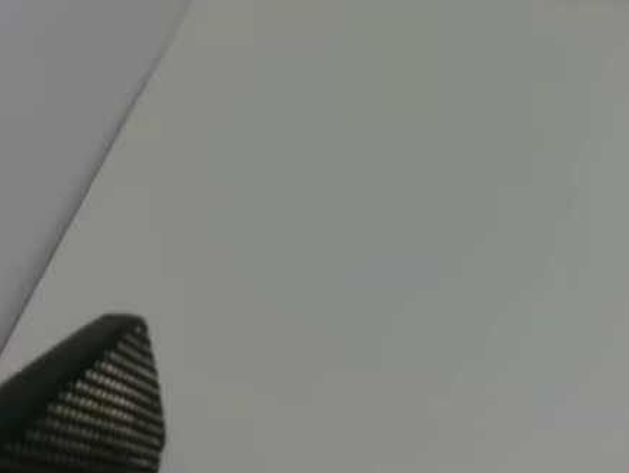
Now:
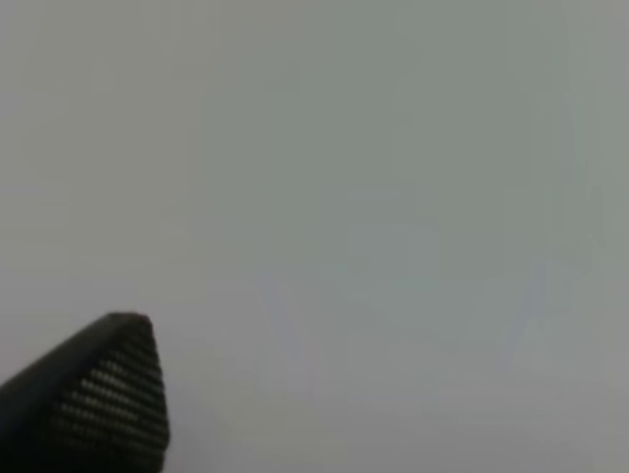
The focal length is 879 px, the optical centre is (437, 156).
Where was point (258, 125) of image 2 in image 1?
[360, 313]
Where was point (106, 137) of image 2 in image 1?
[228, 315]
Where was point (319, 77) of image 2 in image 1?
[416, 272]
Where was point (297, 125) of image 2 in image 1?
[394, 315]
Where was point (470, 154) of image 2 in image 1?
[548, 355]
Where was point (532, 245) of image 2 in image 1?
[604, 449]
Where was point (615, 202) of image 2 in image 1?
out of view
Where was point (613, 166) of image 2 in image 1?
out of view
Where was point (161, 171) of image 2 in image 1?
[274, 350]
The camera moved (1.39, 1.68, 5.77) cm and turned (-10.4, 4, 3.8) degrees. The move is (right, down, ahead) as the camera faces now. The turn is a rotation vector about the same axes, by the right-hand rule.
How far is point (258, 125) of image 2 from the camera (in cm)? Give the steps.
In image 1: (360, 313)
Lens distortion: small
Without the rotation = (360, 313) rotated by (10.4, -4, -3.8) degrees = (305, 159)
Disparity in x = 305 − 258 = 47 px
Pixels from centre = 305 − 437 = -132 px
Depth = (focal length × move right − pixels from centre × move ahead) / disparity = (879 × 1.39 − (-132) × 5.77) / 47 = (1221.81 − (-761.64)) / 47 = 1983.45 / 47 = 42.2 cm
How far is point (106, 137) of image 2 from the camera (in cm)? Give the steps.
In image 1: (228, 315)
Lens distortion: small
Without the rotation = (228, 315) rotated by (10.4, -4, -3.8) degrees = (172, 171)
Disparity in x = 172 − 106 = 66 px
Pixels from centre = 172 − 437 = -265 px
Depth = (focal length × move right − pixels from centre × move ahead) / disparity = (879 × 1.39 − (-265) × 5.77) / 66 = (1221.81 − (-1529.05)) / 66 = 2750.86 / 66 = 41.7 cm
